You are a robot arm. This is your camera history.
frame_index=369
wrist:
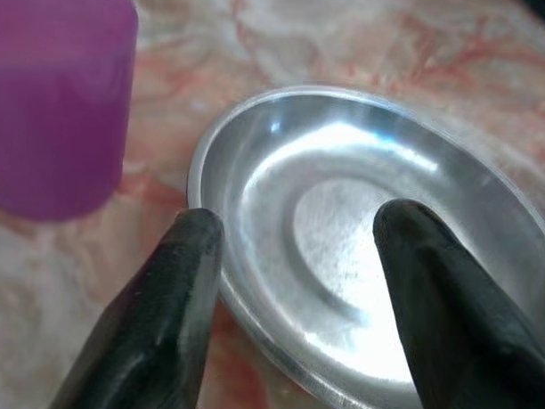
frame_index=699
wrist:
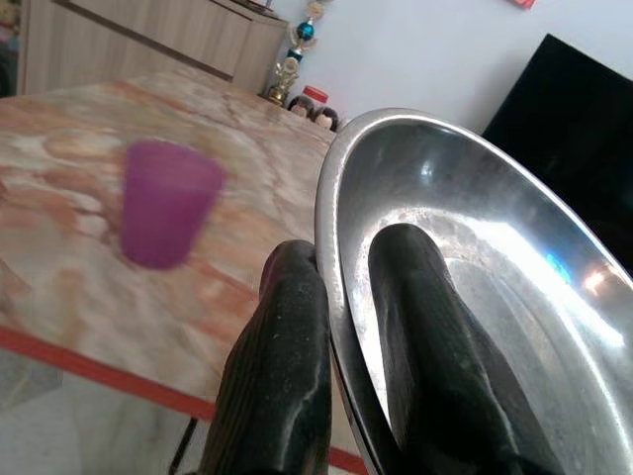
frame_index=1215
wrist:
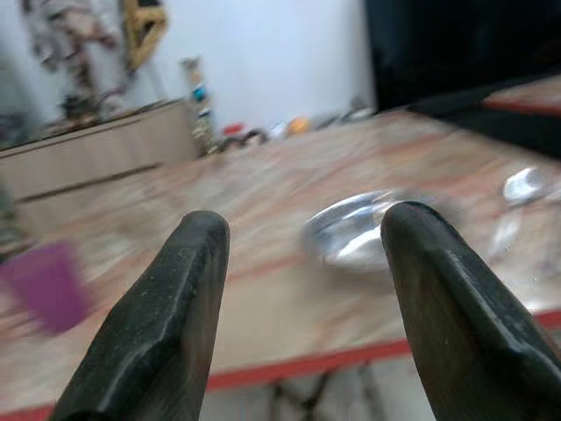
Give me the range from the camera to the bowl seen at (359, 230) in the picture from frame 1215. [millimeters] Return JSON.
{"result_mm": 383}
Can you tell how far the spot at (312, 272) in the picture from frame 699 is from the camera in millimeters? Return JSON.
{"result_mm": 83}
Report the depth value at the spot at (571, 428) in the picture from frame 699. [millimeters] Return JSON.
{"result_mm": 161}
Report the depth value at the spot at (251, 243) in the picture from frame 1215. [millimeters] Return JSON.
{"result_mm": 458}
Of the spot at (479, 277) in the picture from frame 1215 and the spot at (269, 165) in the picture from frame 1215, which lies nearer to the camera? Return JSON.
{"result": "spot at (479, 277) in the picture from frame 1215"}
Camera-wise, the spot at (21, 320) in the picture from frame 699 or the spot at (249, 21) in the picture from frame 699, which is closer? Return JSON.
{"result": "spot at (21, 320) in the picture from frame 699"}
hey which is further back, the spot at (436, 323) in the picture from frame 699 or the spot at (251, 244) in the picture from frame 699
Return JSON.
{"result": "spot at (251, 244) in the picture from frame 699"}
